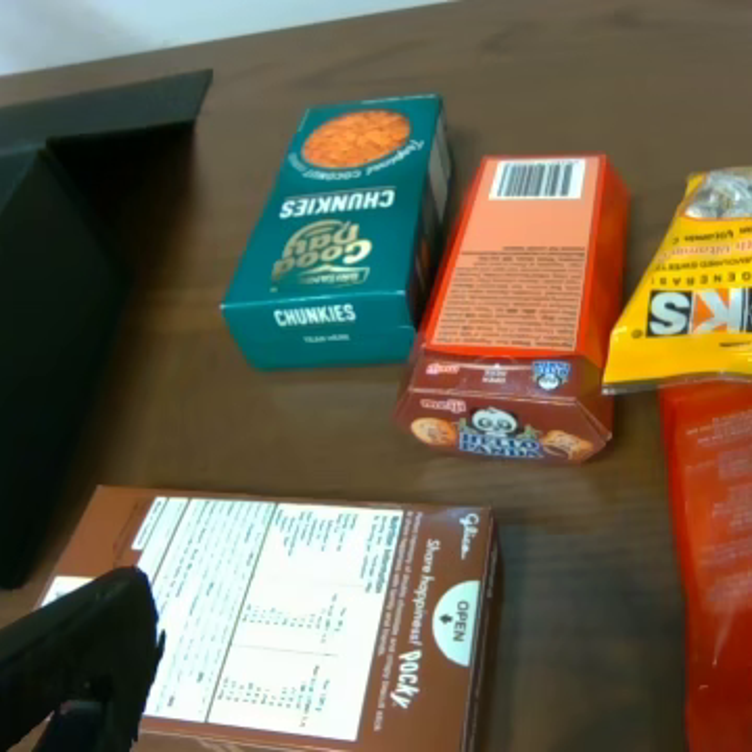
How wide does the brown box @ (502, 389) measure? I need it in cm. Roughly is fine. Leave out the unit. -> 7
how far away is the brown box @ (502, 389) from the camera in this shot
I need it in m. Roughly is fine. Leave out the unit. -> 0.23
